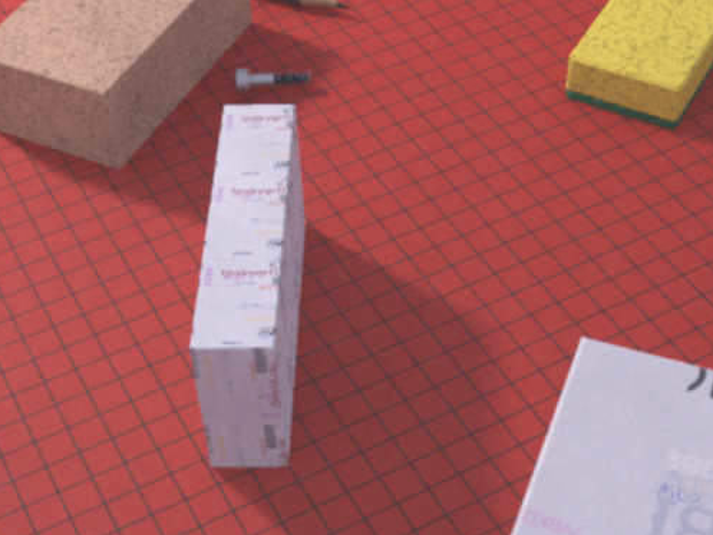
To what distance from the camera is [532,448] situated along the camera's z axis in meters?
0.679

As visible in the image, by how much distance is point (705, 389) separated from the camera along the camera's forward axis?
0.785 feet

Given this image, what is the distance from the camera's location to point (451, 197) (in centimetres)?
80.5

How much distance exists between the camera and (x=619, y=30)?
2.811 ft

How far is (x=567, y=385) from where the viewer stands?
241mm

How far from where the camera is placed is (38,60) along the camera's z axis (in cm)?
81.4

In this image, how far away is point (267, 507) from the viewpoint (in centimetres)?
66.0

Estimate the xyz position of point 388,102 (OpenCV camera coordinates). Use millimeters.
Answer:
(20, -103, 867)

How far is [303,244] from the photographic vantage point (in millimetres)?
779

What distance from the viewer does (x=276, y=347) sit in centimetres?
62.1
